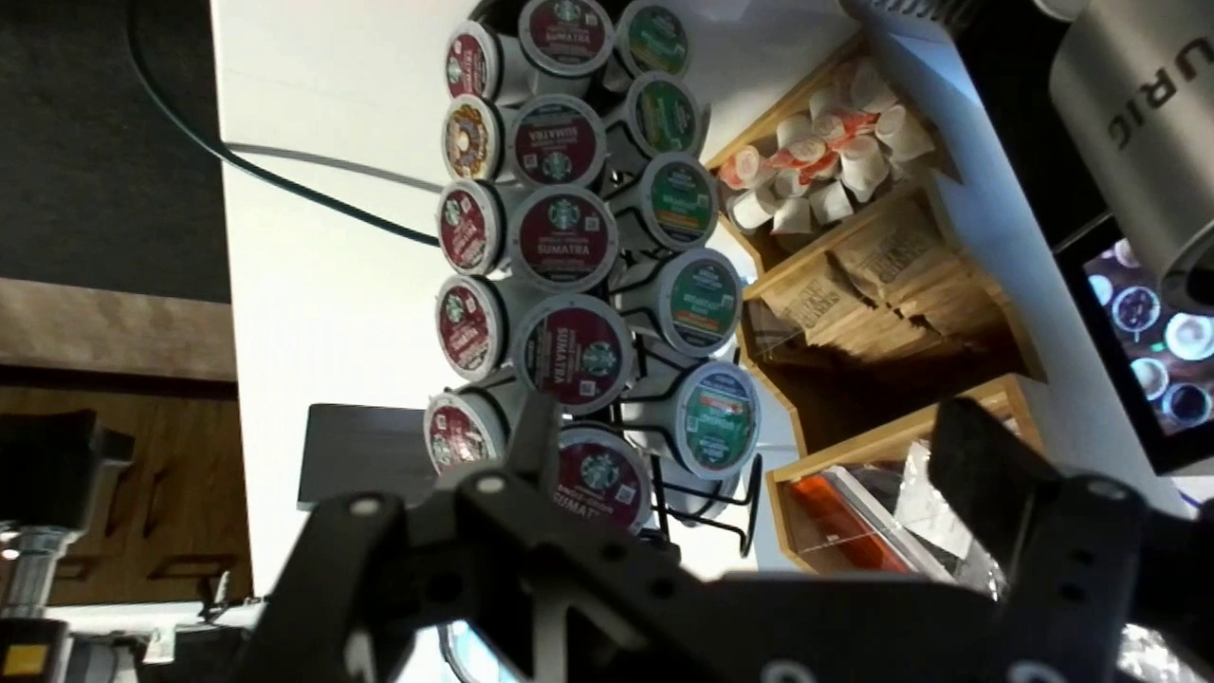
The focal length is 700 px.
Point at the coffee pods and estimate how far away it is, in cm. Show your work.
Position in the image: (565, 236)
Opposite edges: (506, 239), (618, 239)
Size in the image = 618 − 506 = 112 px
Real size ≈ 5.0 cm
Distance = focal length × real size / size in the image = 700 × 5.0 / 112 = 31.2 cm
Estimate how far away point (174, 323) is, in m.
2.242
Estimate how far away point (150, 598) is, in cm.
227.1
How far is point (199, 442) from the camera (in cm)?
251.3
